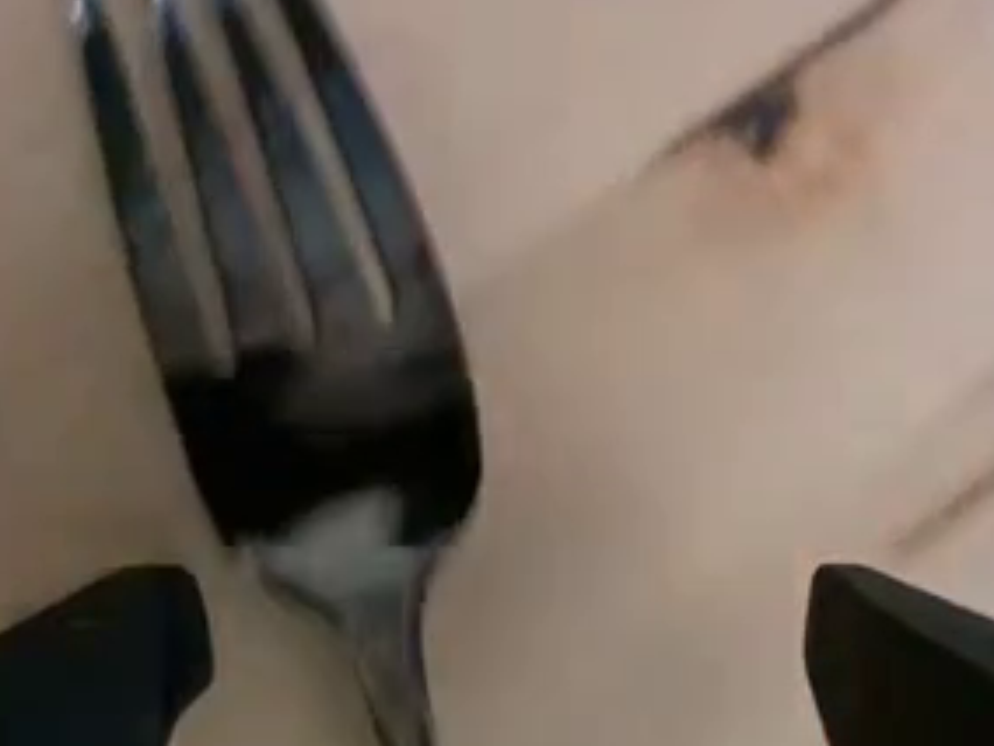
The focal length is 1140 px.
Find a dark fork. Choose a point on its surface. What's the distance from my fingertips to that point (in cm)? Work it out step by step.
Where the fingertips would meet: pixel (461, 601), depth ≈ 11.0 cm
Dark fork: pixel (292, 362), depth ≈ 9.0 cm
Forward = object depth − fingertip depth = 9.0 − 11.0 = -2.0 cm
Right of the fingertips ≈ -1.5 cm
Down from the fingertips ≈ -2.2 cm
Distance = √(forward² + right² + down²) = √((-2.0)² + (-1.5)² + (-2.2)²) = 3.3 cm
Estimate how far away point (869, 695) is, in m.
0.085
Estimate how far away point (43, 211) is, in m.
0.091
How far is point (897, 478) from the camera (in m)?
0.102
